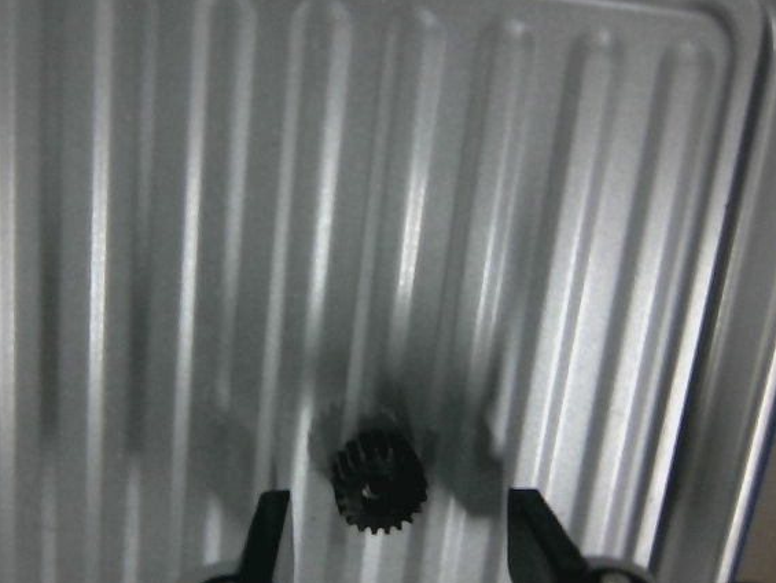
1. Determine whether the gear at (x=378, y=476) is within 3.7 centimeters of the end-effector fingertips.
yes
